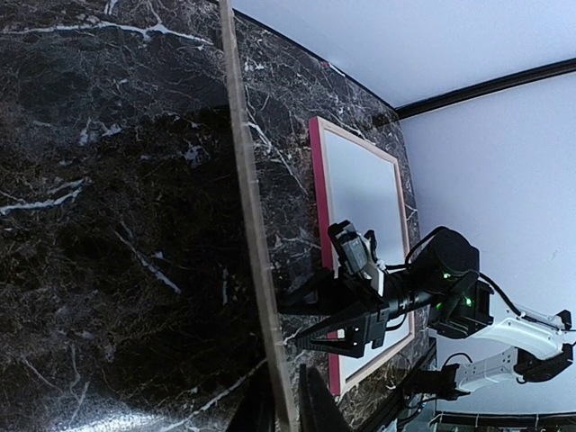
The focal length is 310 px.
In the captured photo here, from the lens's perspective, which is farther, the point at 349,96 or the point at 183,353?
the point at 349,96

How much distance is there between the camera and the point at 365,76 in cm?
68.4

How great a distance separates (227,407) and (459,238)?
32.4 centimetres

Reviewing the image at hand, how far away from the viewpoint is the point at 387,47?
1.845 feet

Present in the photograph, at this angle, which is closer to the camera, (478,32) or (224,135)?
(224,135)

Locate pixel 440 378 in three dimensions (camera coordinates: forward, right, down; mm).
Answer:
(619, 394, 397)

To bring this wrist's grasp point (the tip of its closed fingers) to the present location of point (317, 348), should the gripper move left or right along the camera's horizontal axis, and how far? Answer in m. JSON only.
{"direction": "right", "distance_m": 0.037}

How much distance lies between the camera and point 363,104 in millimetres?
662

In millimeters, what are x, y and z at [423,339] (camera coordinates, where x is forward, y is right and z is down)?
(750, 398, 341)

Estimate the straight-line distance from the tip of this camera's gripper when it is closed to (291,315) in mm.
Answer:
301

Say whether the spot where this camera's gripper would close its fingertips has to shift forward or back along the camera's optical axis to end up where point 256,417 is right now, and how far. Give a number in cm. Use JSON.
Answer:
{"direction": "back", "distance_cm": 2.9}

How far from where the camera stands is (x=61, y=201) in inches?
8.17

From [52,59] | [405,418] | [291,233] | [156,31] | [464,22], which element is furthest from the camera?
[405,418]

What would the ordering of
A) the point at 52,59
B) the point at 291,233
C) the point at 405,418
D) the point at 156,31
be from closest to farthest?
1. the point at 52,59
2. the point at 156,31
3. the point at 291,233
4. the point at 405,418

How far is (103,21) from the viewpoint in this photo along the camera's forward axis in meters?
0.243

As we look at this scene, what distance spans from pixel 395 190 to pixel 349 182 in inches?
9.07

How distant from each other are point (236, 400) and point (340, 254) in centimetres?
19.9

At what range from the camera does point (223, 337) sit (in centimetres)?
30.5

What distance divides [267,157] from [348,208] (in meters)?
0.189

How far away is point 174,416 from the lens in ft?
0.798

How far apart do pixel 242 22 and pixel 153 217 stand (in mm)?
327

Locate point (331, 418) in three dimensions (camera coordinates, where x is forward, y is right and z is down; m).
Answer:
(0.062, 0.012, 0.048)

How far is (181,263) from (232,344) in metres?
0.106

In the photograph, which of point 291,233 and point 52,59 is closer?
point 52,59

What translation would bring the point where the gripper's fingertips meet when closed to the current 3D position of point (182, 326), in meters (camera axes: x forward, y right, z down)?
(0.180, -0.096, 0.050)

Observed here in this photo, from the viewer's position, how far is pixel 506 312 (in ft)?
1.104

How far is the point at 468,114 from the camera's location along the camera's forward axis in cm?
78.0
